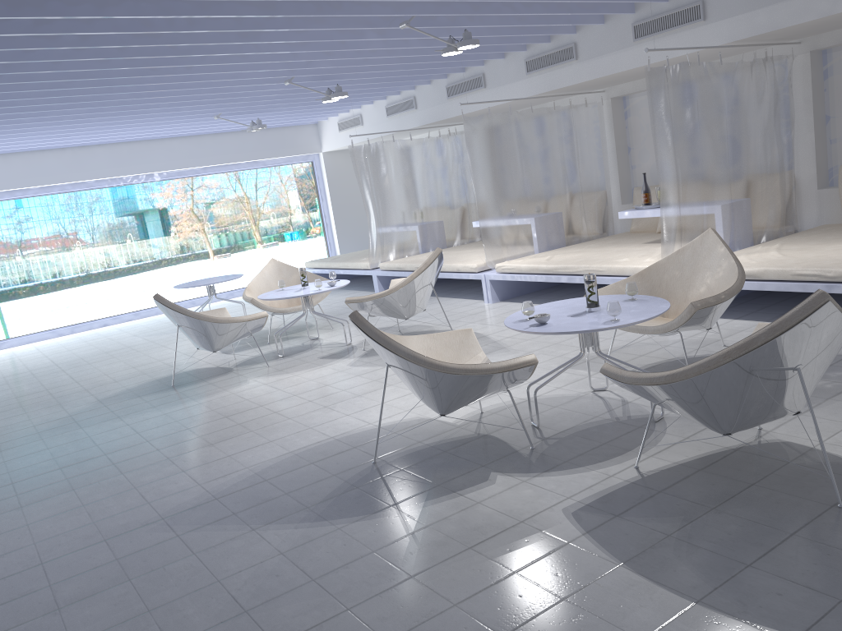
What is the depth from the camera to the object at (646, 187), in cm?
673.0
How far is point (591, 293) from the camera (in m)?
3.647
